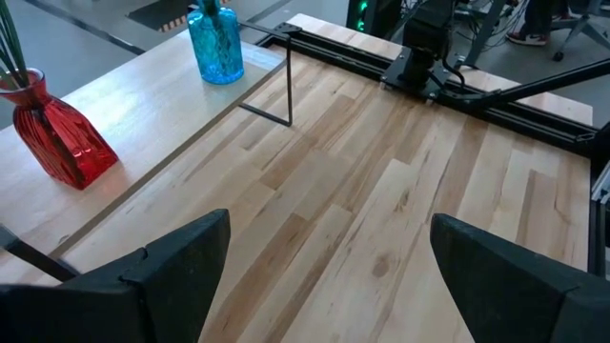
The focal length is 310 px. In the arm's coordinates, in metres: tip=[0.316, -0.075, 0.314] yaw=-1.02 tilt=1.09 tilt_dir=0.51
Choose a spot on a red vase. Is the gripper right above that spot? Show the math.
Red vase: pixel (74, 155)
Where the gripper would land: below the image
Offset right in the image ≈ -0.230 m
Offset up in the image ≈ 0.155 m
Image right, in the arm's axes = (cos(yaw), sin(yaw)) = (cos(-1.02), sin(-1.02)) = (0.523, -0.852)
Image up, in the arm's axes = (-sin(yaw), cos(yaw)) = (0.852, 0.523)
Move = offset right × image right + offset up × image up = -0.230 × (0.523, -0.852) + 0.155 × (0.852, 0.523) = (0.012, 0.277) m
New position = tip + move = (0.316, -0.075) + (0.012, 0.277) = (0.328, 0.202) m
Distance to move = √(0.012² + 0.277²) = 0.277 m
Lined up (within 0.02 m)? 0.277 ≥ 0.02, so no
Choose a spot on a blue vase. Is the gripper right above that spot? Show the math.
Blue vase: pixel (213, 20)
Where the gripper would land: below the image
Offset right in the image ≈ -0.124 m
Offset up in the image ≈ 0.340 m
Image right, in the arm's axes = (cos(yaw), sin(yaw)) = (cos(-1.02), sin(-1.02)) = (0.523, -0.852)
Image up, in the arm's axes = (-sin(yaw), cos(yaw)) = (0.852, 0.523)
Move = offset right × image right + offset up × image up = -0.124 × (0.523, -0.852) + 0.340 × (0.852, 0.523) = (0.225, 0.283) m
New position = tip + move = (0.316, -0.075) + (0.225, 0.283) = (0.541, 0.208) m
Distance to move = √(0.225² + 0.283²) = 0.362 m
Lined up (within 0.02 m)? 0.362 ≥ 0.02, so no
